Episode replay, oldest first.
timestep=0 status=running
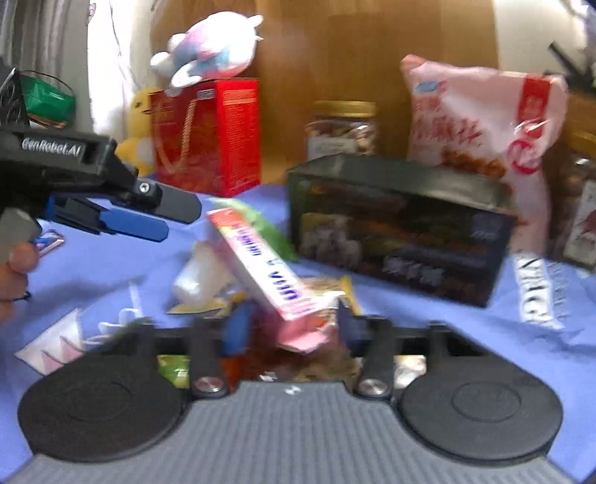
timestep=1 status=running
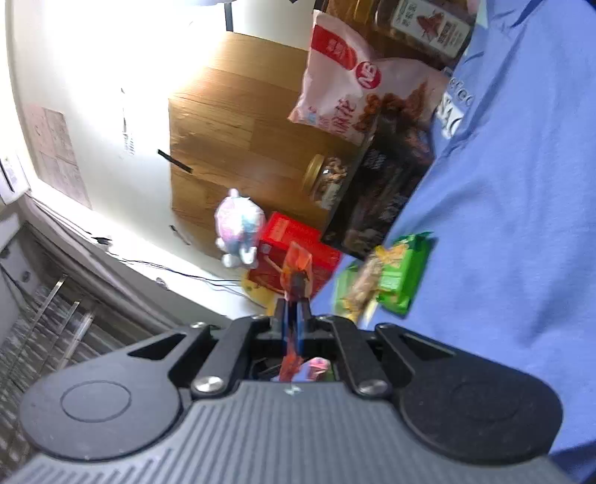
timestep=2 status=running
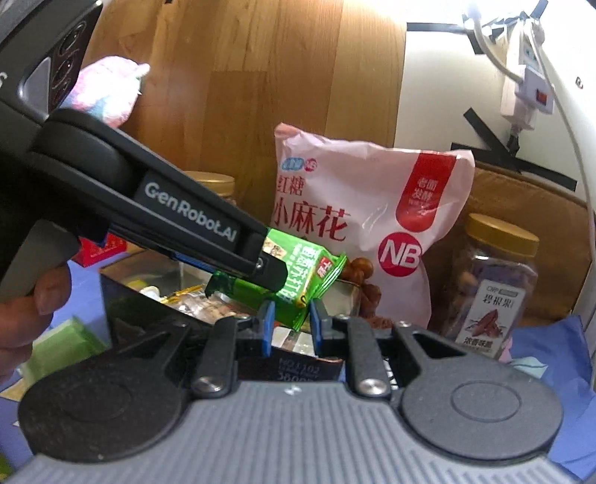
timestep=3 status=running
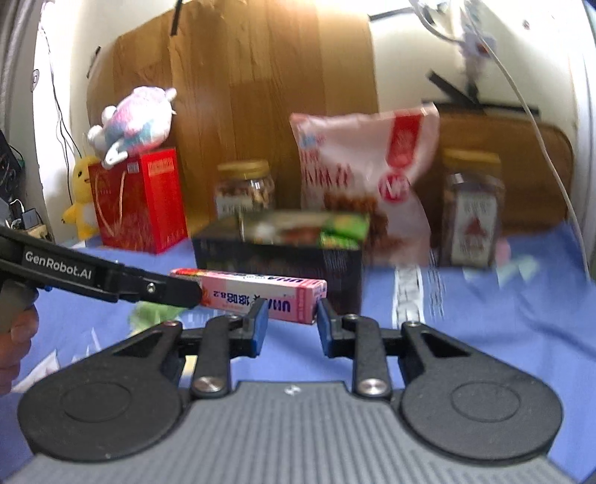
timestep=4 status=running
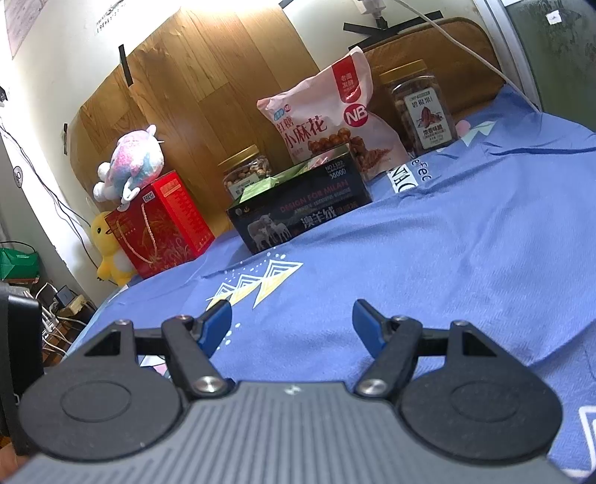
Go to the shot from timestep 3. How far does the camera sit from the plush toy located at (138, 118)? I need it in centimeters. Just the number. 41.2
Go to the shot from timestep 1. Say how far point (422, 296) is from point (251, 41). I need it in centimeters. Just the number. 52.3
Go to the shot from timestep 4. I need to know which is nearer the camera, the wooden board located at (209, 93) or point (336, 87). point (336, 87)
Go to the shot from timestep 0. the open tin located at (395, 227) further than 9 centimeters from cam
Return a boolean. True
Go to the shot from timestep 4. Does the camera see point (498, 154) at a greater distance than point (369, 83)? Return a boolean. False
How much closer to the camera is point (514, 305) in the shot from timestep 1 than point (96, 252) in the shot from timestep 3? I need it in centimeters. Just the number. 37.0
